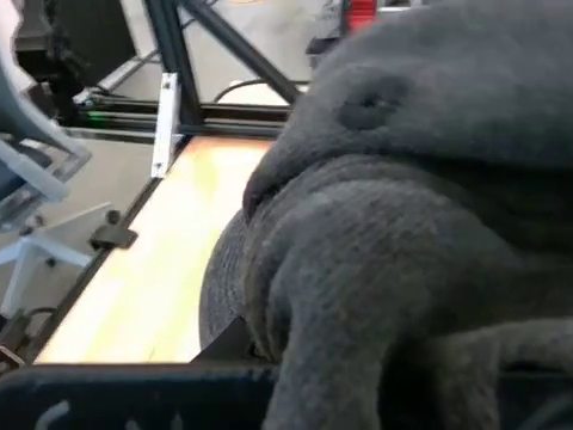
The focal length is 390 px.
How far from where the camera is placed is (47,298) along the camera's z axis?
1460 mm

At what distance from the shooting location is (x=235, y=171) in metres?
0.556

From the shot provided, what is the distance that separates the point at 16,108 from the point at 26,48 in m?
0.588

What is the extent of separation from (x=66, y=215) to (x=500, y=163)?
1.843 metres

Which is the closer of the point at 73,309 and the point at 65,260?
the point at 73,309

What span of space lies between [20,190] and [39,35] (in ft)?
2.387

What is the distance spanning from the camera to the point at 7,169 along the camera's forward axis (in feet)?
3.610

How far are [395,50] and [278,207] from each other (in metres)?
0.041

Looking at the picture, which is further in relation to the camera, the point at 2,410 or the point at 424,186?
the point at 424,186

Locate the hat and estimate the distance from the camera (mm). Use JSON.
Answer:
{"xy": [449, 227], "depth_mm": 61}

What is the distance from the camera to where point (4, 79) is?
99.7 centimetres

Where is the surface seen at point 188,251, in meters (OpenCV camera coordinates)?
(-0.118, 0.044, 0.455)

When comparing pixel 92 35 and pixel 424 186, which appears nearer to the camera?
pixel 424 186

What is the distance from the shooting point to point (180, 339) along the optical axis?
373 mm

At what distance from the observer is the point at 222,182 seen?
543 mm

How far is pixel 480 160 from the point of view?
67 millimetres

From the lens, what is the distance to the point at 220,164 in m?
0.573

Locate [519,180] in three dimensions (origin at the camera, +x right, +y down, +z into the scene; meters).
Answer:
(0.039, -0.006, 0.068)
